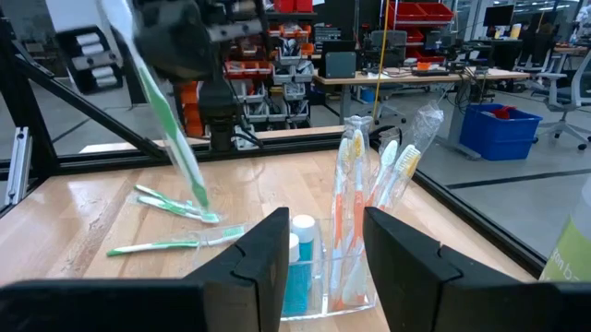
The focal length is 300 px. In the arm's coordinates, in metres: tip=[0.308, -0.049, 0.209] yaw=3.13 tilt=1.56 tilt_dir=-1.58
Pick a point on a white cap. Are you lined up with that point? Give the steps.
White cap: at (302, 221)
Going straight down, the gripper lands: below the picture
Gap right in the picture ≈ -0.009 m
Gap up in the picture ≈ 0.170 m
Picture right, in the arm's axes = (cos(yaw), sin(yaw)) = (cos(3.13), sin(3.13)) = (-1.000, 0.012)
Picture up, in the arm's axes = (-sin(yaw), cos(yaw)) = (-0.012, -1.000)
Move = gap right · picture right + gap up · picture up = -0.009 · (-1.000, 0.012) + 0.170 · (-0.012, -1.000) = (0.007, -0.170) m
New position = tip + move = (0.308, -0.049) + (0.007, -0.170) = (0.315, -0.219) m
Distance to move = √(0.007² + (-0.170)²) = 0.170 m
Lined up (within 0.02 m)? 0.170 ≥ 0.02, so no
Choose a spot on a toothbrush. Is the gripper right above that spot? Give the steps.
Toothbrush: at (407, 162)
Going straight down, the gripper lands: below the picture
Gap right in the picture ≈ 0.095 m
Gap up in the picture ≈ 0.179 m
Picture right, in the arm's axes = (cos(yaw), sin(yaw)) = (cos(3.13), sin(3.13)) = (-1.000, 0.012)
Picture up, in the arm's axes = (-sin(yaw), cos(yaw)) = (-0.012, -1.000)
Move = gap right · picture right + gap up · picture up = 0.095 · (-1.000, 0.012) + 0.179 · (-0.012, -1.000) = (-0.097, -0.178) m
New position = tip + move = (0.308, -0.049) + (-0.097, -0.178) = (0.211, -0.227) m
Distance to move = √((-0.097)² + (-0.178)²) = 0.203 m
Lined up (within 0.02 m)? 0.203 ≥ 0.02, so no
